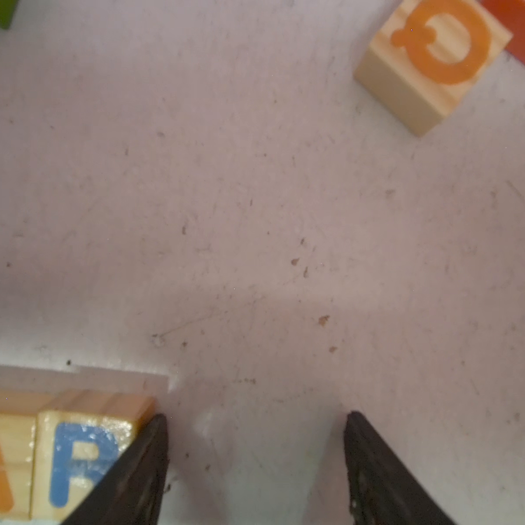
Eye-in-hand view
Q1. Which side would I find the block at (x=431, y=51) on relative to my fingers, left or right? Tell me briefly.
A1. To reach the block at (x=431, y=51), the hand has to go right.

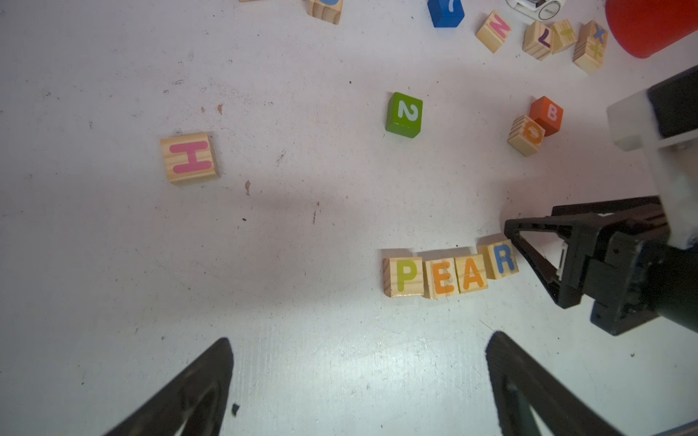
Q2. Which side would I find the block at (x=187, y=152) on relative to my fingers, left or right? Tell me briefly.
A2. To reach the block at (x=187, y=152), the hand has to go left.

